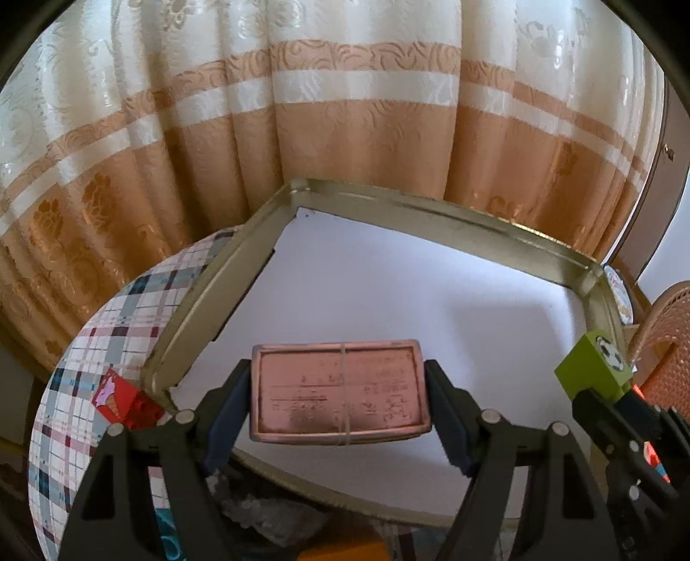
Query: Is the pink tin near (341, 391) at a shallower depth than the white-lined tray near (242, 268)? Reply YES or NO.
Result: YES
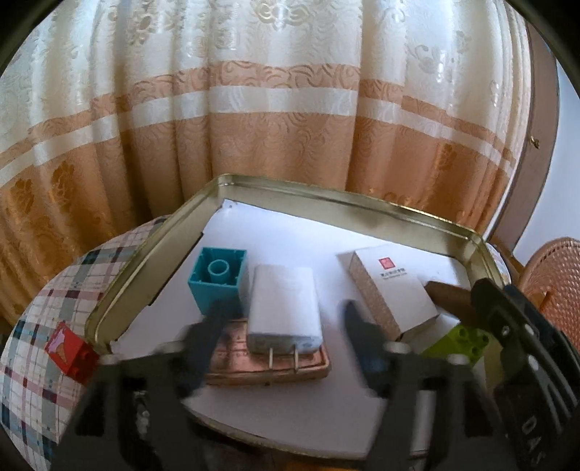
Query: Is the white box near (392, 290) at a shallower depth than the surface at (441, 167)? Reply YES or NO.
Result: YES
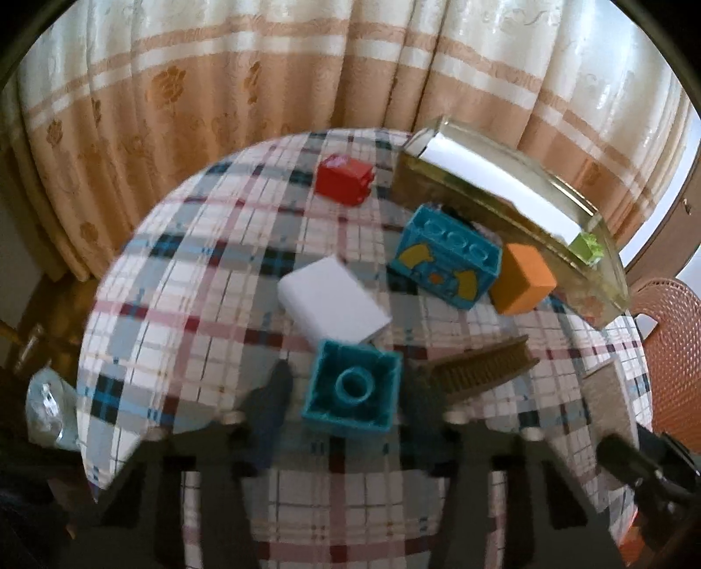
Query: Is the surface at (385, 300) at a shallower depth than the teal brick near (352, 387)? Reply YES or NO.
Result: NO
